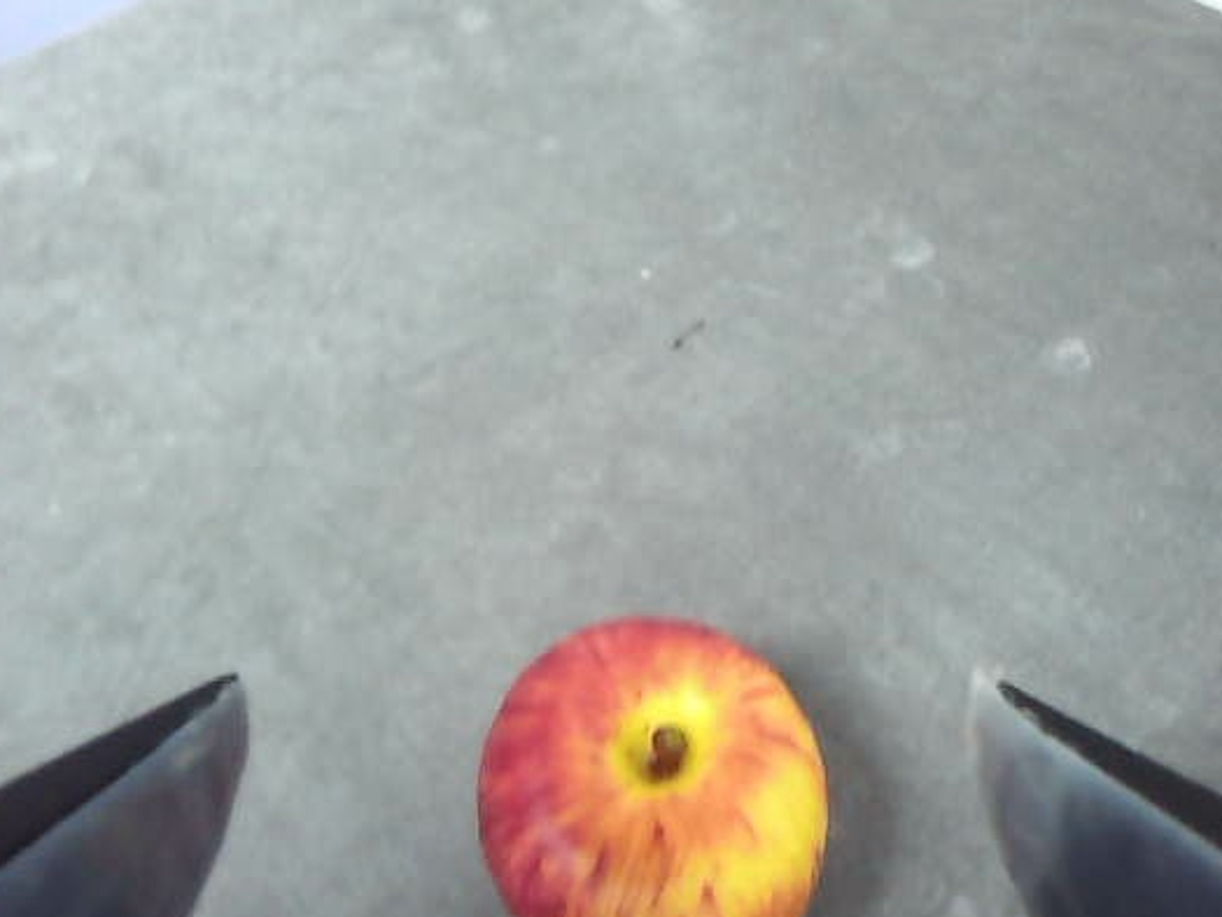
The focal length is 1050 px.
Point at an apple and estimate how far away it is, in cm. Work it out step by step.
Location: (654, 796)
Edges: (480, 787), (826, 818)
Span in pixels = √((826 - 480)² + (818 - 787)²) = 347 px
Real span ≈ 6.7 cm
Depth = focal length · real span / span in pixels = 1050 · 6.7 / 347 = 20.3 cm
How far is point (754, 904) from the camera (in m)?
0.191
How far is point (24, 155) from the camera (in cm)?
42.5
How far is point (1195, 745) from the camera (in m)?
0.252
